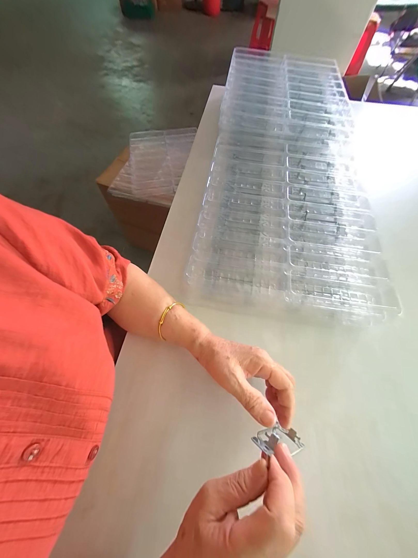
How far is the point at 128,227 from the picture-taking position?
110.0 cm

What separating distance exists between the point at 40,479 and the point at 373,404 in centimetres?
43.3

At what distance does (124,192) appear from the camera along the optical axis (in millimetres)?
857

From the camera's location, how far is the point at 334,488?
0.284 metres

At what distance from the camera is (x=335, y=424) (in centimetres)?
31.6

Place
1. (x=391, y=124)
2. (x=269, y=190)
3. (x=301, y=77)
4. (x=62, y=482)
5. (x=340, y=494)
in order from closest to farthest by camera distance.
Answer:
(x=62, y=482)
(x=340, y=494)
(x=269, y=190)
(x=301, y=77)
(x=391, y=124)

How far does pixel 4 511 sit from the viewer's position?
6.17 inches

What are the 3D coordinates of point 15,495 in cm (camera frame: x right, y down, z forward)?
(-15.5, 17.3, 16.4)

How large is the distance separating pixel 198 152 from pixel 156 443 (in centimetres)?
64.8

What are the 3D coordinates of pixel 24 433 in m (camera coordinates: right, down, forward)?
(-0.155, 0.130, 0.172)

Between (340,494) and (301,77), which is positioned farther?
(301,77)

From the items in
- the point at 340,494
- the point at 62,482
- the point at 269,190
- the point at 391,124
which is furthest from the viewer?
the point at 391,124

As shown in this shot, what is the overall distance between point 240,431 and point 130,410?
17.1 centimetres

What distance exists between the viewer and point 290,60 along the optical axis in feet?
1.944

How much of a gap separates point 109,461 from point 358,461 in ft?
1.167

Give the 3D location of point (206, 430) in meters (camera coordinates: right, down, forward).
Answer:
(-0.004, 0.230, 0.311)

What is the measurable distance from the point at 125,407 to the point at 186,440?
0.106 meters

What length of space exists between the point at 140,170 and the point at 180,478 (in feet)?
3.360

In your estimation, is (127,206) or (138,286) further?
(127,206)

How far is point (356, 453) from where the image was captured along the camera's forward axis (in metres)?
0.301

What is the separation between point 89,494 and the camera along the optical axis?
0.884 ft

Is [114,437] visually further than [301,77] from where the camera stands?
No

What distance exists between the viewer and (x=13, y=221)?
186 millimetres
